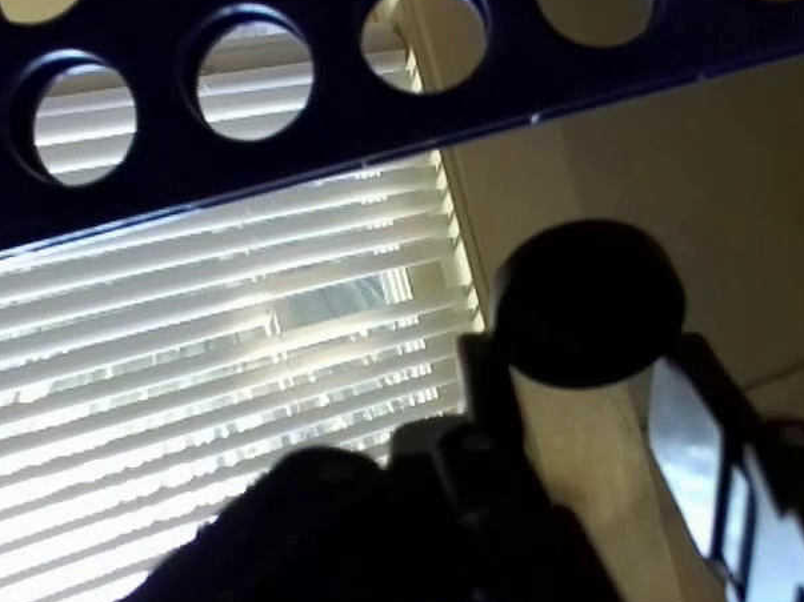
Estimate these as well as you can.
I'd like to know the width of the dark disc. Roughly 1.3 inches
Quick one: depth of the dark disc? Roughly 6.6 inches
